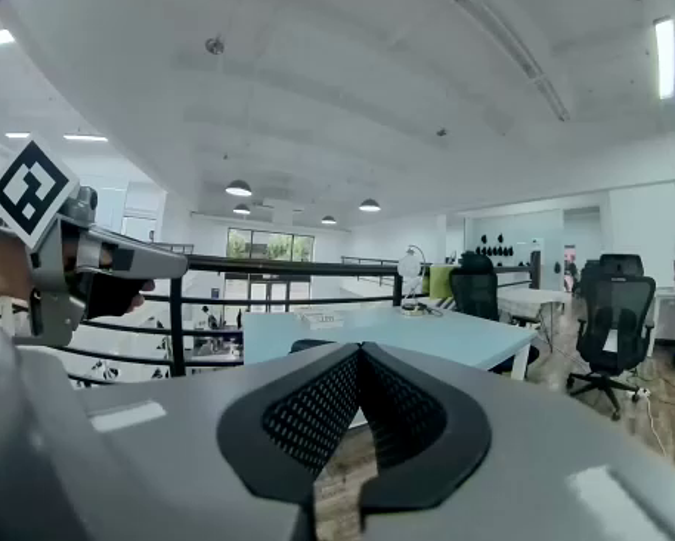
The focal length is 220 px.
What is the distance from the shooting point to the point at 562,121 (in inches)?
78.06

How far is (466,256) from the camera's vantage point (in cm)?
166.2

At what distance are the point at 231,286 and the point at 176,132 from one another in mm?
4870

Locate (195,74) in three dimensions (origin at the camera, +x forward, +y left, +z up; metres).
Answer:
(2.302, 2.257, 2.784)

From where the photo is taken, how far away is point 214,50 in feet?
4.35

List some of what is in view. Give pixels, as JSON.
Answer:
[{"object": "case", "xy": [299, 345]}]

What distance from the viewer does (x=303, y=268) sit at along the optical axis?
127.2 centimetres

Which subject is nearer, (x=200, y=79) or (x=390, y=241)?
(x=200, y=79)

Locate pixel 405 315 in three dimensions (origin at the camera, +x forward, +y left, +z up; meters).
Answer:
(1.226, -0.378, -0.262)

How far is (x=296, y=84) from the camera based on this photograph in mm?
2703

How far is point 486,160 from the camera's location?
3.37 m

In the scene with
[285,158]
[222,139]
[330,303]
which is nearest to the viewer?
[330,303]

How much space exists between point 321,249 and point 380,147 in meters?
3.62

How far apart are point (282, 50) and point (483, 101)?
3.07 m

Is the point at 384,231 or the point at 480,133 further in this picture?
the point at 384,231

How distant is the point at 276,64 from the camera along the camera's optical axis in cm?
228.2

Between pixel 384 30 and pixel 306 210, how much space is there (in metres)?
5.37

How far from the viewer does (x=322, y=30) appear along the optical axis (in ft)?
5.58
